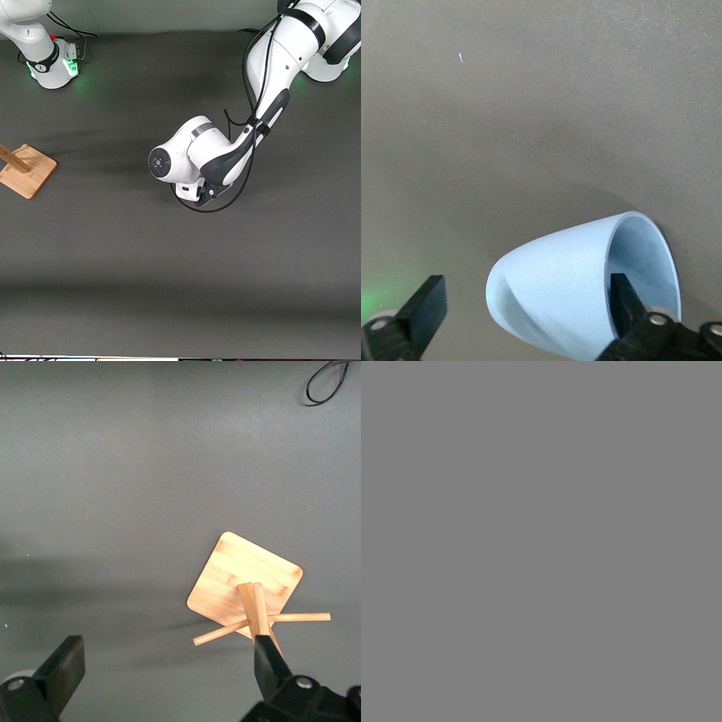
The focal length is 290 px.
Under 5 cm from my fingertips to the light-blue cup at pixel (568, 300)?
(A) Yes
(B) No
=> (A)
